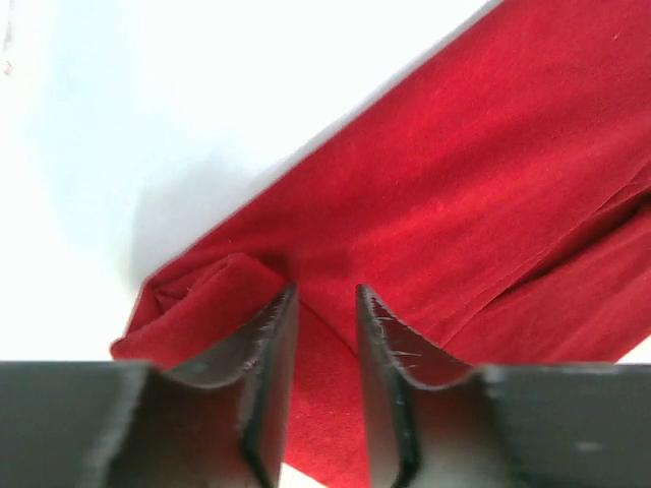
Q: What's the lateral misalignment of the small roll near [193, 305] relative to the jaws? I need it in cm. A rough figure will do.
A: 4 cm left.
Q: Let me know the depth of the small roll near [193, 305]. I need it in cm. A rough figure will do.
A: 13 cm.
